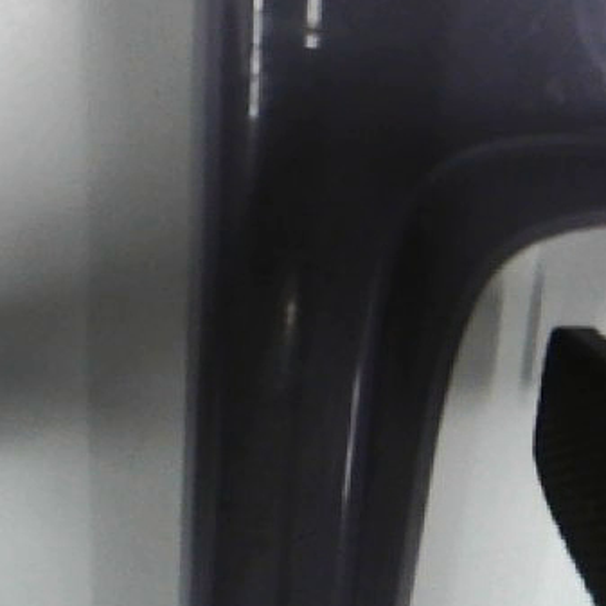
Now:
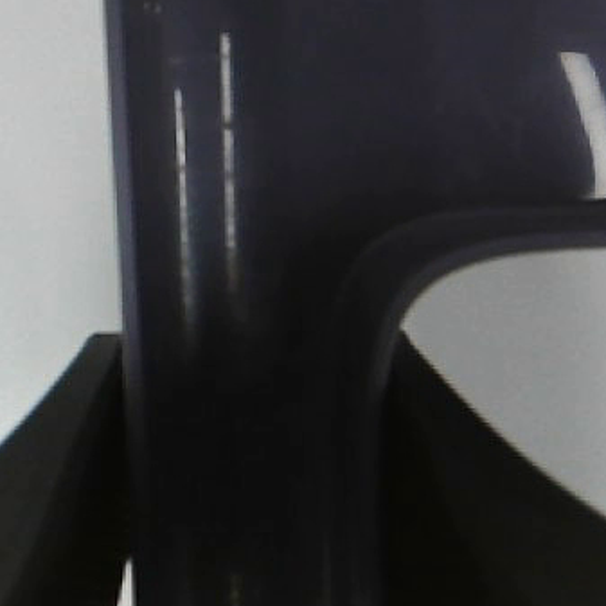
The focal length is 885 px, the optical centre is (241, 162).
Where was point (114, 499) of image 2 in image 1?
on the gripper
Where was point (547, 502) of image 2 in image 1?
on the gripper
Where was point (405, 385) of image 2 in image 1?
on the gripper
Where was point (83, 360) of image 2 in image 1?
on the gripper
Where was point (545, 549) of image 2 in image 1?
on the gripper
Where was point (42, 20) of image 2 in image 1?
out of view
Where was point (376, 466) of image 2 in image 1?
on the gripper
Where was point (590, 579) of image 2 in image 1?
on the gripper
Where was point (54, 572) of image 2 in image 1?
on the gripper
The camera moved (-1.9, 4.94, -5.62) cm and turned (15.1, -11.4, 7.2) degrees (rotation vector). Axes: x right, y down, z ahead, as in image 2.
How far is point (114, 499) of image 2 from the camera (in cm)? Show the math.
In image 1: it moves with the camera, so can't triangulate
Estimated depth: about 10.2 cm
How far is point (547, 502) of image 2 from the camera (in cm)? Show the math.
In image 1: it moves with the camera, so can't triangulate
Estimated depth: about 7.8 cm
